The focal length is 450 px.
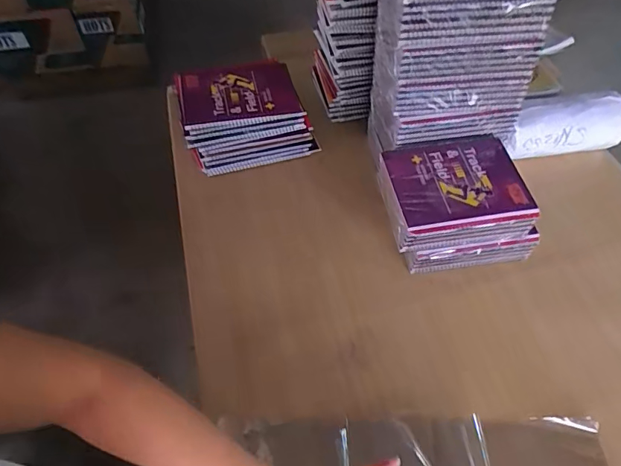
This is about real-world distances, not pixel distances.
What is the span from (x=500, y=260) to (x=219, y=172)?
0.523m

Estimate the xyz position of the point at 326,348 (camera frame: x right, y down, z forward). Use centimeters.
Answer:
(2.3, 16.6, 64.3)

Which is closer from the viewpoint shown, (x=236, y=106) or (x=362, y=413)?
(x=362, y=413)

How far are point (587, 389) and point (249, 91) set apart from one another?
2.314ft

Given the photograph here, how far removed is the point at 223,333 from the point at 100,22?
2260 mm

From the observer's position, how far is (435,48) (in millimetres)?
603

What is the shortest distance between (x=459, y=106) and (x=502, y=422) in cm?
45.6

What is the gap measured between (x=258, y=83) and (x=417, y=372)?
22.45 inches

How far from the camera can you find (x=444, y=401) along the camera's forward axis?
0.598m

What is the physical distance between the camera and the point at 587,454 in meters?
0.568

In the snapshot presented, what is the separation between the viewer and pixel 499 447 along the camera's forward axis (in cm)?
57.2

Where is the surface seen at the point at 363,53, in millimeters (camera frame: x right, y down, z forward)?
(99, -335, 836)

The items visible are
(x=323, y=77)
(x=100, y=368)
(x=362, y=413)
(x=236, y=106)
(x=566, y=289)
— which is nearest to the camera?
(x=100, y=368)

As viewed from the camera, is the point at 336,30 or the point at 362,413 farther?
the point at 336,30

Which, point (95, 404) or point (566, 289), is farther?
point (566, 289)

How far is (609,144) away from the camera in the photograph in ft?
2.864

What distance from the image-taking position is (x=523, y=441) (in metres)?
0.576

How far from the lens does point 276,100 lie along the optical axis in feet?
2.622

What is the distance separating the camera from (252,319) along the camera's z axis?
0.687m

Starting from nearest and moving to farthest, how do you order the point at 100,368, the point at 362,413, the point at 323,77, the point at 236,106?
1. the point at 100,368
2. the point at 362,413
3. the point at 236,106
4. the point at 323,77

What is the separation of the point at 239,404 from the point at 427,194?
16.03 inches

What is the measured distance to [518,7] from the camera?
0.578 m

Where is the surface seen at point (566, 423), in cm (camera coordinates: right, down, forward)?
(33.4, 24.9, 58.5)
